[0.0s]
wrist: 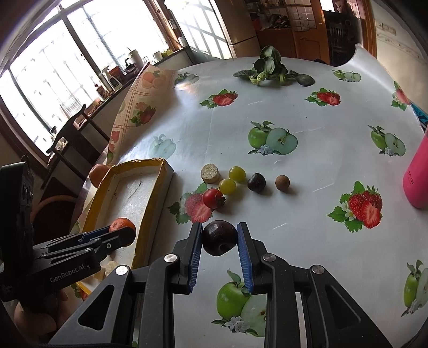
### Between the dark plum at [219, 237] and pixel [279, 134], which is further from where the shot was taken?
pixel [279, 134]

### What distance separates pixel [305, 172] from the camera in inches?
8.9 in

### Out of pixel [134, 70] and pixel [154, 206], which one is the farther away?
pixel [134, 70]

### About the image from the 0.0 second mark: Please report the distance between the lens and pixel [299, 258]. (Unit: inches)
6.5 in

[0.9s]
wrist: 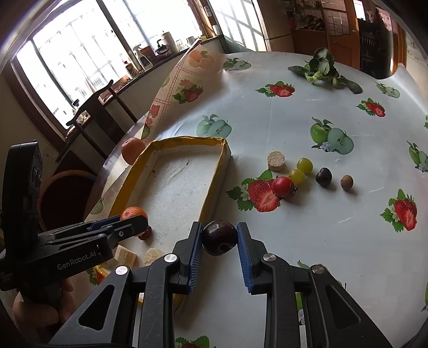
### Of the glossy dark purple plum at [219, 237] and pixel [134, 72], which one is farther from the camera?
pixel [134, 72]

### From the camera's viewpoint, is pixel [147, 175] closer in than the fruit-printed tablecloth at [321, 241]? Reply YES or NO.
NO

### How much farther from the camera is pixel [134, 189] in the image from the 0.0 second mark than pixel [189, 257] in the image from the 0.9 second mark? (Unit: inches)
10.2 in

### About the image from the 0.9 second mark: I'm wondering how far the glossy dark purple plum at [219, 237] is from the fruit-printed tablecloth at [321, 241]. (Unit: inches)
5.9 in

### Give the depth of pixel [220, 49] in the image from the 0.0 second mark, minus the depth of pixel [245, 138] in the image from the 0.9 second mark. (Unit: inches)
33.2 in

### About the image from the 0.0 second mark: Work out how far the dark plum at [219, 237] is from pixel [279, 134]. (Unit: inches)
9.4 in

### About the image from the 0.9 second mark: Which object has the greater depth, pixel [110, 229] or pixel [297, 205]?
pixel [297, 205]

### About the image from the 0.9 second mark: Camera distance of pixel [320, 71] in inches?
11.6 in

